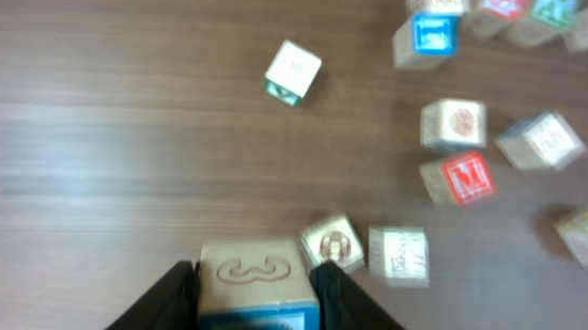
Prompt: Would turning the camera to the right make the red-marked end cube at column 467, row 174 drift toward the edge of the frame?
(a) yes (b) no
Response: (b) no

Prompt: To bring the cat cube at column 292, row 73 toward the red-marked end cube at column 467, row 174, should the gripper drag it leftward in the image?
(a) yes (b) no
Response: (b) no

